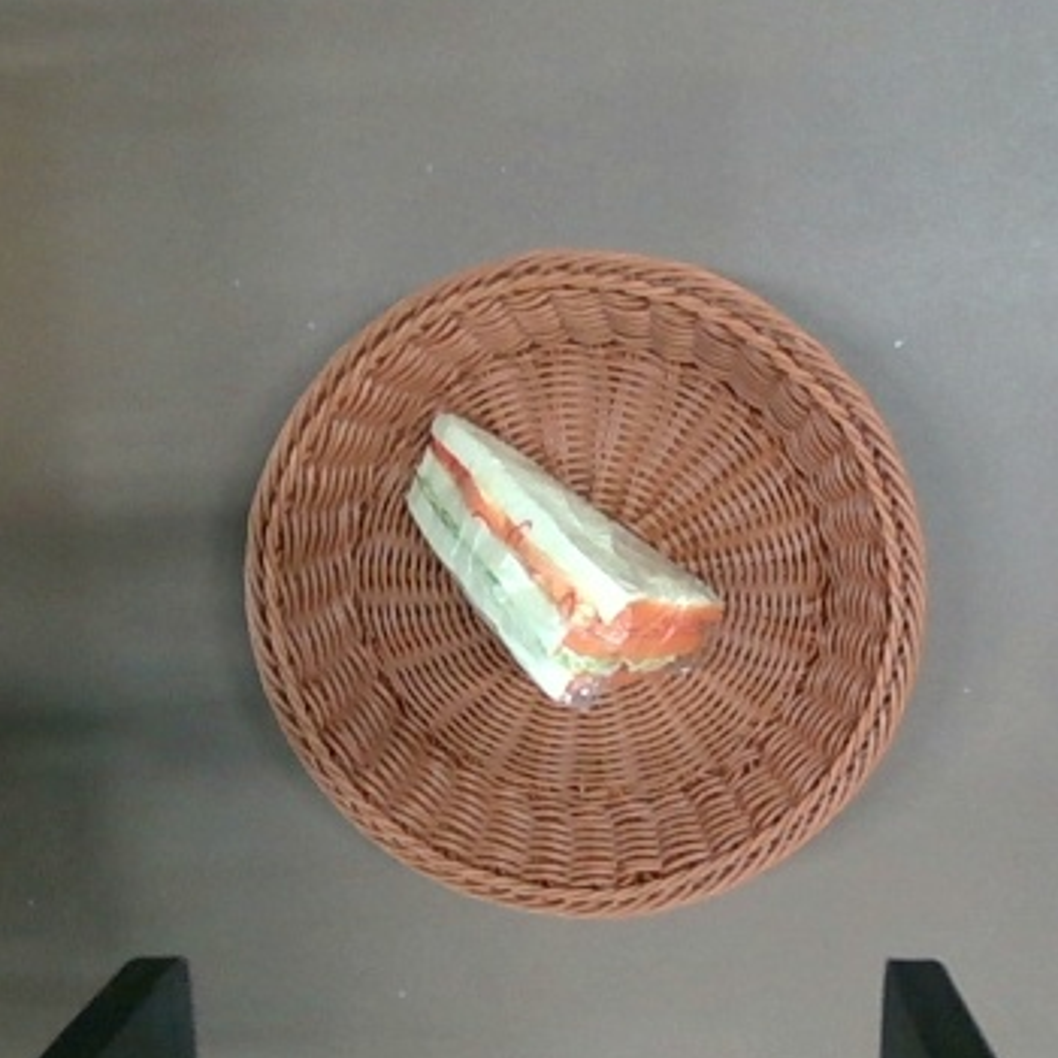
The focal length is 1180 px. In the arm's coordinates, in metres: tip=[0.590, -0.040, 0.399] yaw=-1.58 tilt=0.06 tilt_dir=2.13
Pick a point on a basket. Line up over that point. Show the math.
Basket: at (361, 376)
Spot straight below the gripper: (634, 595)
Error right in the picture: about -0.117 m
Error up in the picture: about 0.081 m
Picture right, in the arm's axes = (cos(yaw), sin(yaw)) = (cos(-1.58), sin(-1.58)) = (-0.009, -1.000)
Picture up, in the arm's axes = (-sin(yaw), cos(yaw)) = (1.000, -0.009)
Move = error right * picture right + error up * picture up = -0.117 * (-0.009, -1.000) + 0.081 * (1.000, -0.009) = (0.082, 0.116) m
Goal = tip + move = (0.590, -0.040) + (0.082, 0.116) = (0.672, 0.076) m
Distance to move = sqrt(0.082^2 + 0.116^2) = 0.142 m
Already lined up (within 0.02 m)? 0.142 >= 0.02, so no
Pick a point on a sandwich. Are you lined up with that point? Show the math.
Sandwich: at (560, 563)
Spot straight below the gripper: (634, 595)
Error right in the picture: about -0.028 m
Error up in the picture: about 0.011 m
Picture right, in the arm's axes = (cos(yaw), sin(yaw)) = (cos(-1.58), sin(-1.58)) = (-0.009, -1.000)
Picture up, in the arm's axes = (-sin(yaw), cos(yaw)) = (1.000, -0.009)
Move = error right * picture right + error up * picture up = -0.028 * (-0.009, -1.000) + 0.011 * (1.000, -0.009) = (0.011, 0.028) m
Goal = tip + move = (0.590, -0.040) + (0.011, 0.028) = (0.601, -0.012) m
Distance to move = sqrt(0.011^2 + 0.028^2) = 0.030 m
Lined up (within 0.02 m)? 0.030 >= 0.02, so no
